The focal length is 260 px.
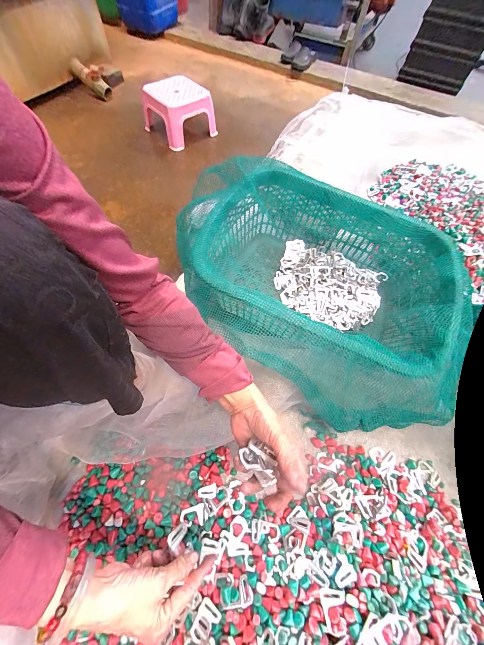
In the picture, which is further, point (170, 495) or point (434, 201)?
point (434, 201)

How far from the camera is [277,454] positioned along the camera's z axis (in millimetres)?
285

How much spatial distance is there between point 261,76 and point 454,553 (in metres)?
1.936

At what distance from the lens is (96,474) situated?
430mm

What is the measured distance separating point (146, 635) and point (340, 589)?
0.237 m

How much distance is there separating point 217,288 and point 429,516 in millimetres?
499

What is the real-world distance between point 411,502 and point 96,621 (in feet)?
1.490

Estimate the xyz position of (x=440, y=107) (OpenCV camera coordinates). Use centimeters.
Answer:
(91.6, -99.5, 120.0)

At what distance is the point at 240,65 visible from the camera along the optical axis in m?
1.460

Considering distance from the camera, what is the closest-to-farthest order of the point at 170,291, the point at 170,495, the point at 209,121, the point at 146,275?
the point at 146,275 < the point at 170,291 < the point at 170,495 < the point at 209,121

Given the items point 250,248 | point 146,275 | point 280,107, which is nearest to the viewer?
point 146,275

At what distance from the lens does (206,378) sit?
331 mm

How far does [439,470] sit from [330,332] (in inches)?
13.10

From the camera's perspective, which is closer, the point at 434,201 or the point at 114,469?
the point at 114,469

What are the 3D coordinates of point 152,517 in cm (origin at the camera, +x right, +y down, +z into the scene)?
(-13.6, 29.9, 39.7)

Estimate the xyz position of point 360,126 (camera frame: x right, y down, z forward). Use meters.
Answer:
(0.412, -0.684, 0.904)

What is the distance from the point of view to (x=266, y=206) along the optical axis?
0.603m

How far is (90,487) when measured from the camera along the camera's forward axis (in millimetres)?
412

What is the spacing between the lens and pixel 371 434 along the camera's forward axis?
479 mm

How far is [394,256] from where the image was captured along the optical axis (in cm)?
56.8

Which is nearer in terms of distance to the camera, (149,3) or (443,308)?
(443,308)

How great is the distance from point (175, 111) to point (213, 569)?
131.0 centimetres

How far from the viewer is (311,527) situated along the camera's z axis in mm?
392
